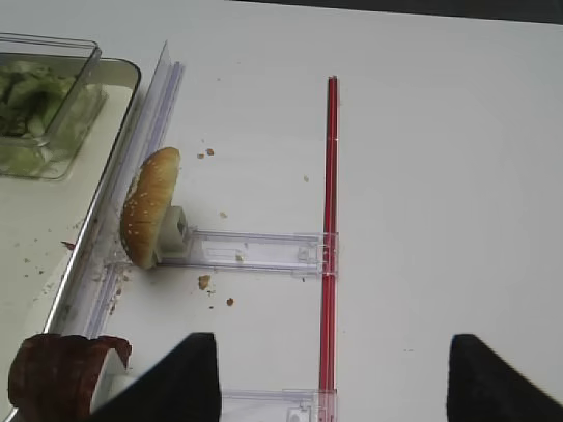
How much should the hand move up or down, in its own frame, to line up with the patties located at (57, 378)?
Down: 100 mm
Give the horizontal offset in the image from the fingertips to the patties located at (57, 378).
Left: 148 mm
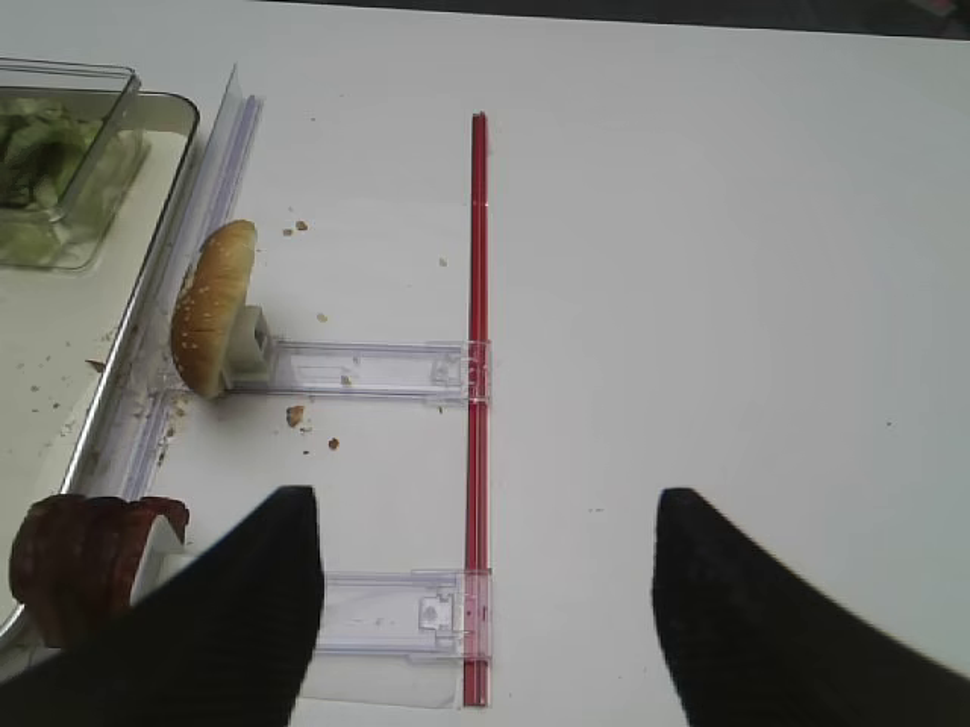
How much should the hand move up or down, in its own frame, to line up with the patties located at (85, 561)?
Down: 102 mm
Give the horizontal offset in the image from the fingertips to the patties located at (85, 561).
Left: 148 mm
